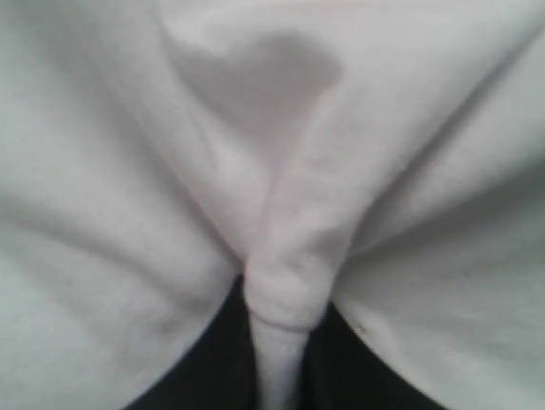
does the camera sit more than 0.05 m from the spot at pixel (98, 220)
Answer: Yes.
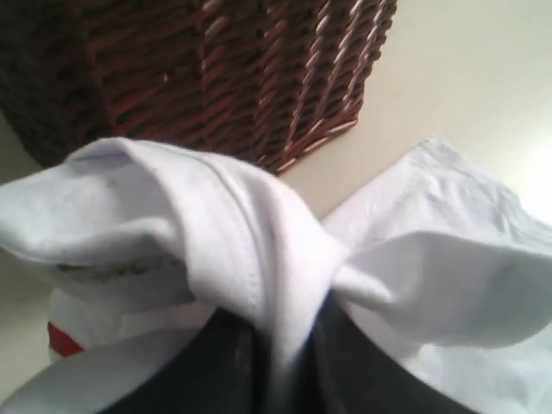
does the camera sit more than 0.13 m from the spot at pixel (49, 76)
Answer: Yes.
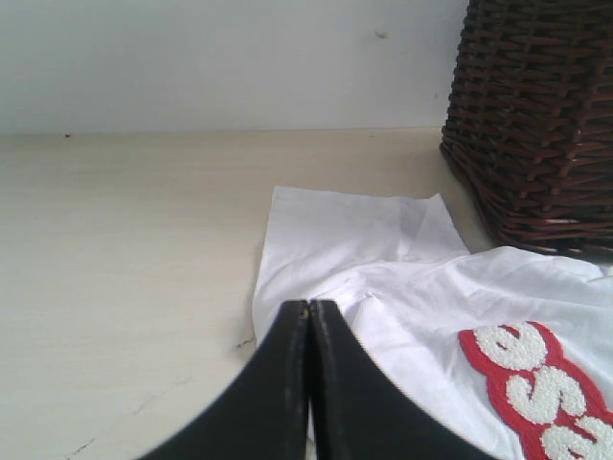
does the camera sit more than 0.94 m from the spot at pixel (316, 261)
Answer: No.
